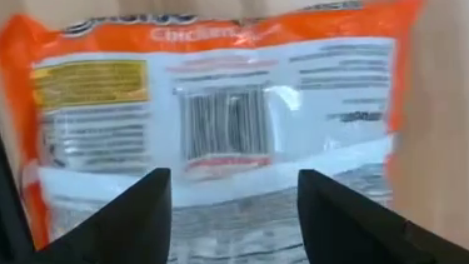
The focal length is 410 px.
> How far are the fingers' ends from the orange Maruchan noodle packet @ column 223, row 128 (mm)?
about 30 millimetres
